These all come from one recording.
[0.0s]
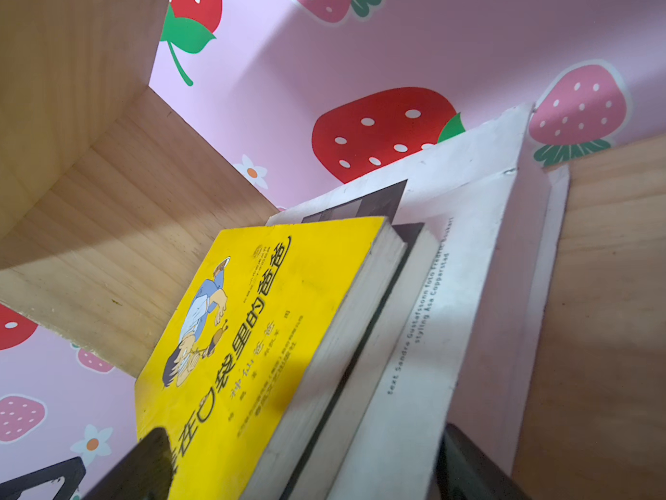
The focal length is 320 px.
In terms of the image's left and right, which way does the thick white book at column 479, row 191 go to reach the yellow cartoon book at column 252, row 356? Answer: Left.
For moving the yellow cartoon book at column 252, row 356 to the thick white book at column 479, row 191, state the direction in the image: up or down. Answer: Up.
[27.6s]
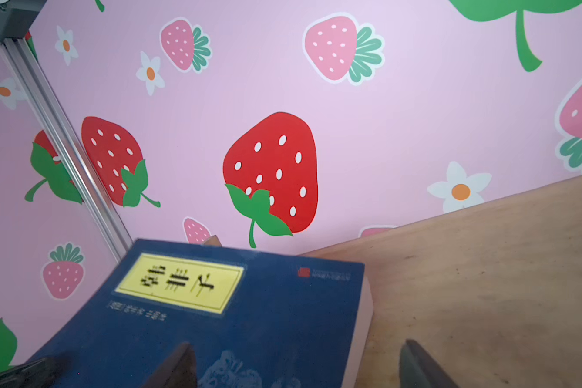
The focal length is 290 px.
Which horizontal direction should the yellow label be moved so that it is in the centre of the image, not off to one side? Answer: Right.
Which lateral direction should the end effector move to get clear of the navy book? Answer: Right.
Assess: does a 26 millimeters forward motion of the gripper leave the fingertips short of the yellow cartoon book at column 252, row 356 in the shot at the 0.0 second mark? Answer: Yes.
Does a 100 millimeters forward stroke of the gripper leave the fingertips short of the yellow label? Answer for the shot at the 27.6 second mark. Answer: No.
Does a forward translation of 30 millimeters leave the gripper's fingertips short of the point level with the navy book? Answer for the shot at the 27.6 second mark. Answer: Yes.
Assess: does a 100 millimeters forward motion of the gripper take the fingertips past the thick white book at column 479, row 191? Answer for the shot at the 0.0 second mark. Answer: Yes.
